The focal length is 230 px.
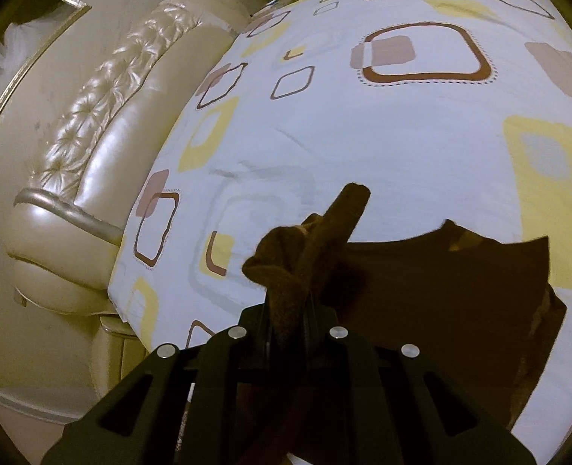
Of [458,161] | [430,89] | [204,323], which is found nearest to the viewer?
[458,161]

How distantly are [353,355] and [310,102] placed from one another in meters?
0.424

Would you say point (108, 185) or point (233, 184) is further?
point (108, 185)

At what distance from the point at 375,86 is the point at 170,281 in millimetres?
546

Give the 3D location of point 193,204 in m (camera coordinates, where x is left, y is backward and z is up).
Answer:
(0.209, -0.495, 0.063)

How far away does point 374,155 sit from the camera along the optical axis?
0.884ft

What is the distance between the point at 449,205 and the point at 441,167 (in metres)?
0.050

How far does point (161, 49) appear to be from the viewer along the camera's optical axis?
30.06 inches

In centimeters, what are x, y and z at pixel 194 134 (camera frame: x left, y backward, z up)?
(29.9, -66.8, 32.0)

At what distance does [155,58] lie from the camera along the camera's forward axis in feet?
2.479

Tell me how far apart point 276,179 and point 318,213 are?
4.19 inches

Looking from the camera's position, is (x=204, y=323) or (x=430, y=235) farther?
(x=204, y=323)

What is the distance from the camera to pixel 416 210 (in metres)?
0.218

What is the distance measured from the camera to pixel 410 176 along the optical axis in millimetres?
233

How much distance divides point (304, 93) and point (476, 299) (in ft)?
1.449

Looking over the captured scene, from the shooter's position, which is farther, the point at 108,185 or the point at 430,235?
the point at 108,185

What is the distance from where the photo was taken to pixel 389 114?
0.900ft

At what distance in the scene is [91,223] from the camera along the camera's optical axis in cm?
64.5

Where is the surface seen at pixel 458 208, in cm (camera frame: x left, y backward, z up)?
(-17.7, -19.0, 2.5)

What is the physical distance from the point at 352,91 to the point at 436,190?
232 mm

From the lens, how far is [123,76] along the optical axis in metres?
0.682

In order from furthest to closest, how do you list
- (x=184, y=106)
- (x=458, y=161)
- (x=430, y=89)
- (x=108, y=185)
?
(x=184, y=106), (x=108, y=185), (x=430, y=89), (x=458, y=161)

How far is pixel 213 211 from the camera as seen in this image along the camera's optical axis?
0.436 m
